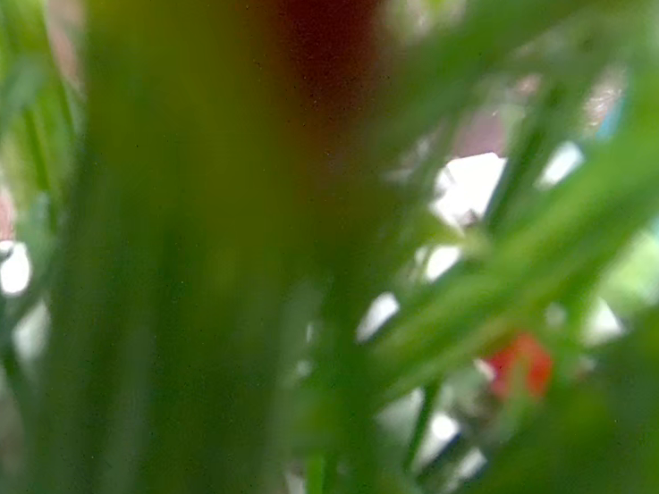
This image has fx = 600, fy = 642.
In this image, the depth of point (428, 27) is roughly 2 inches.
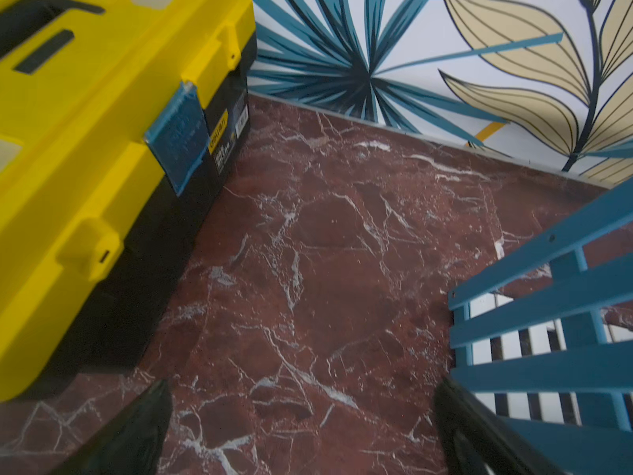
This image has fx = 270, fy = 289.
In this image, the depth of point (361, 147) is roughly 16 inches.
